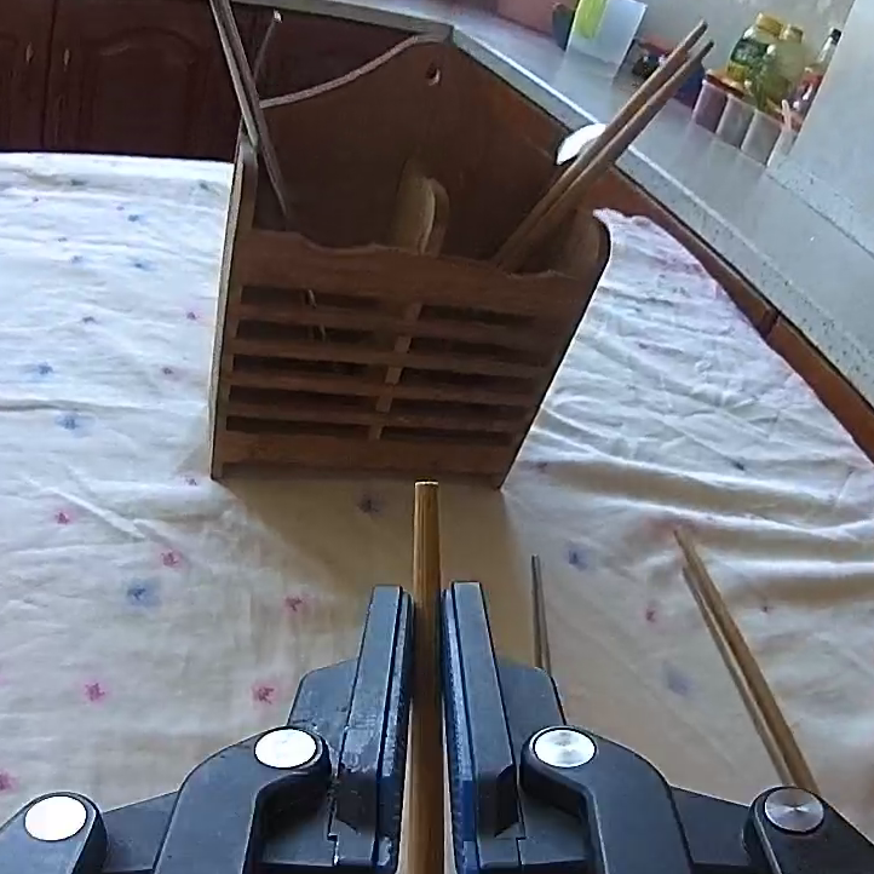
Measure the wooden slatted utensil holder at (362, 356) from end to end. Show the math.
Real size: about 19.2 cm
Edges: (406, 476), (417, 38)
Apparent size = sqrt((417 - 406)^2 + (476 - 38)^2) = 438 px
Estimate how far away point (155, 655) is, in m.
0.241
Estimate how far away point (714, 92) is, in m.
1.092
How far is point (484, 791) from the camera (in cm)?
7.0
